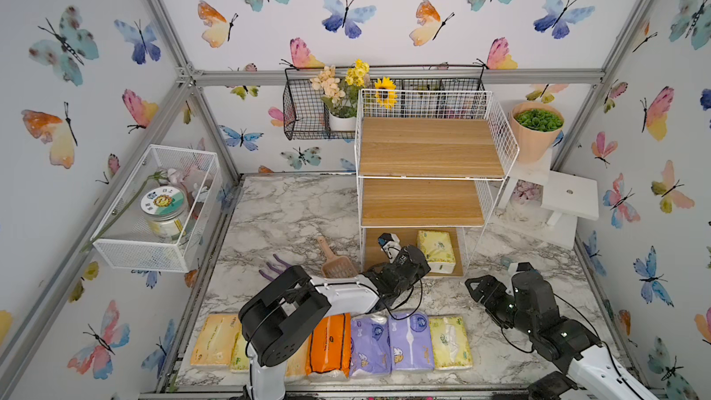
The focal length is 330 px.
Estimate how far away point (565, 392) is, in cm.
64.1
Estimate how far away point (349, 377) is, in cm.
78.6
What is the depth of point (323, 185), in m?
1.21
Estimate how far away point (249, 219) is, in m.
1.11
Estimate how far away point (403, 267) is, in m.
0.70
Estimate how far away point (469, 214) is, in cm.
79.9
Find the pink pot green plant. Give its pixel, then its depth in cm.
(535, 128), 85.2 cm
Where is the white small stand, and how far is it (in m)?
(567, 198), 0.954 m
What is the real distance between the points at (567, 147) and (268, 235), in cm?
104.1
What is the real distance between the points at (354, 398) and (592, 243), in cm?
84.3
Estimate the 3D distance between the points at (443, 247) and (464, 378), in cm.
33.2
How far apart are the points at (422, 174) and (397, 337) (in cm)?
41.2
